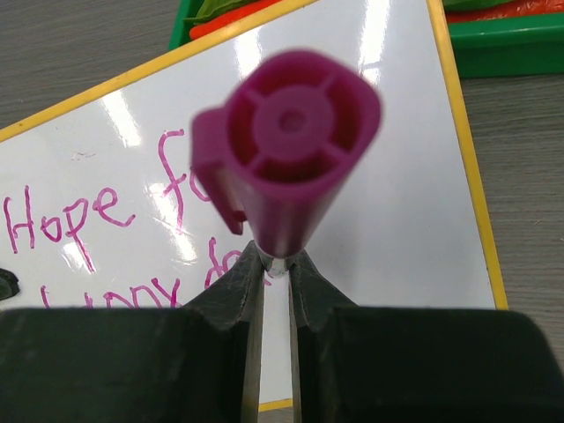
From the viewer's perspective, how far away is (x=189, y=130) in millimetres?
167

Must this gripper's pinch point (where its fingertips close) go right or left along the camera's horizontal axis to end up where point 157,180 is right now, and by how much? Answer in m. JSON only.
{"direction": "left", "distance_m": 0.063}

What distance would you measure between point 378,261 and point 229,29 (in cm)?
13.1

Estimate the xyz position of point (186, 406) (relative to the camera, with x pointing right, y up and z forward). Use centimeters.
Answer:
(-1.1, -2.2, 3.8)

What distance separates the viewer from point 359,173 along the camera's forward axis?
16.4 cm

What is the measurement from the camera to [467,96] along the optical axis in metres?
0.257

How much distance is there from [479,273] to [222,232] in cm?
13.3

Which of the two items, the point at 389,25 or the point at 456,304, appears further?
the point at 456,304

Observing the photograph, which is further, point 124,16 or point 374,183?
point 124,16

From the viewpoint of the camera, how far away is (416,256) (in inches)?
6.78

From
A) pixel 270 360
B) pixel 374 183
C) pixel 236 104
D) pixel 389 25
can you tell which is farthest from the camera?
pixel 270 360

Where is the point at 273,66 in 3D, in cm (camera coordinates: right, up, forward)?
(-0.1, 2.2, 5.1)

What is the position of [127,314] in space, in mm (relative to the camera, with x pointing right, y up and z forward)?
(-16, -10, 34)

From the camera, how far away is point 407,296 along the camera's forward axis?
0.586 feet

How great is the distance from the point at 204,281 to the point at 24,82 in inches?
16.07

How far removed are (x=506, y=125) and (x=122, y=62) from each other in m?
0.377

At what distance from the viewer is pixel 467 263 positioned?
170 mm

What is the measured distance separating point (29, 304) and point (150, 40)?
29.4 cm

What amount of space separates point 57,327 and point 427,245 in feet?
0.543

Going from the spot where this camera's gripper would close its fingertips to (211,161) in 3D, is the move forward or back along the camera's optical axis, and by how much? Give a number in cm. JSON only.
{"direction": "back", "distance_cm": 9.3}

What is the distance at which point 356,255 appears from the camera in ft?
0.577

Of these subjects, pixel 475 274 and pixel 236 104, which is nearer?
pixel 236 104

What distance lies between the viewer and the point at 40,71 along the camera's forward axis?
0.417 meters

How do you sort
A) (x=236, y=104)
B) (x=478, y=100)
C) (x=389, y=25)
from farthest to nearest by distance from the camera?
1. (x=478, y=100)
2. (x=389, y=25)
3. (x=236, y=104)

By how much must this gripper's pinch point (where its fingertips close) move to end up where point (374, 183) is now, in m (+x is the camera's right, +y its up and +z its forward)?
(0.047, 0.031, 0.015)

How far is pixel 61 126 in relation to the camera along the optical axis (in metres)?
0.178

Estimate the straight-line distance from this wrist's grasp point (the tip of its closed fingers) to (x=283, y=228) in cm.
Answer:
8.2
